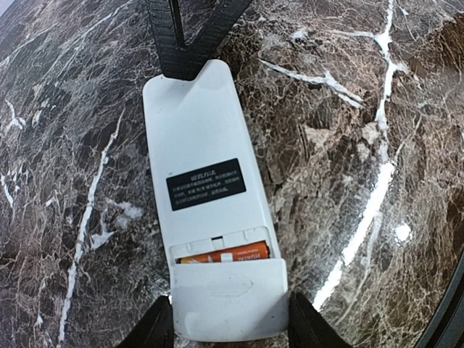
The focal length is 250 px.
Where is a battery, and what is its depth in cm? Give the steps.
Location: (257, 250)
Edges: (179, 259), (268, 249)
Span in the image = √((268 - 179)² + (259 - 249)²) = 90 px
Actual span ≈ 4.2 cm
Distance from the camera = focal length · actual span / span in the image = 250 · 4.2 / 90 = 11.7 cm
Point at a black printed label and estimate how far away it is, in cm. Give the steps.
Location: (212, 183)
Edges: (169, 194), (241, 174)
Span in the image = √((241 - 169)² + (194 - 174)²) = 75 px
Actual span ≈ 3.7 cm
Distance from the camera = focal length · actual span / span in the image = 250 · 3.7 / 75 = 12.3 cm
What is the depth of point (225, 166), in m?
0.118
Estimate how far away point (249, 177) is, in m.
0.115
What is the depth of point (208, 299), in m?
0.092
